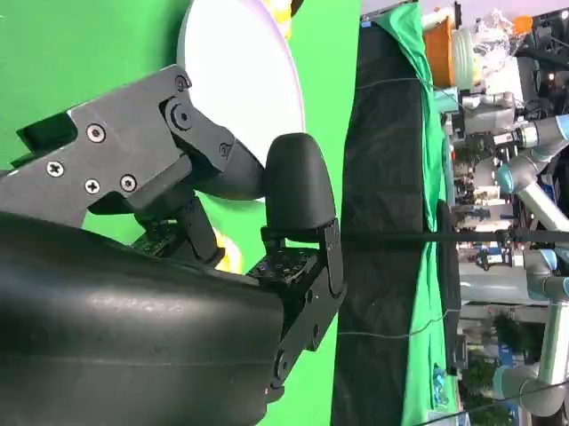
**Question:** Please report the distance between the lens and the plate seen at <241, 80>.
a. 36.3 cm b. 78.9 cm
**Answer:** a.

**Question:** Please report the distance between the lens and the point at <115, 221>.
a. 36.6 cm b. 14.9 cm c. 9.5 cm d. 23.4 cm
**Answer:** d.

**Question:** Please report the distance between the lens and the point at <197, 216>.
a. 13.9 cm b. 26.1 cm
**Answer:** a.

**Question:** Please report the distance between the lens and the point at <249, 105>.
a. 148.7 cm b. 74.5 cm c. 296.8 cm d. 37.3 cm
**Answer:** d.

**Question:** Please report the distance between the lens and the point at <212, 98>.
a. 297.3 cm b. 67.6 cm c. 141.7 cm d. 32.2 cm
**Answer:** d.

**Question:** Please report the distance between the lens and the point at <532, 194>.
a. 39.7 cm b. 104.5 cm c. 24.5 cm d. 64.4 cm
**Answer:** b.

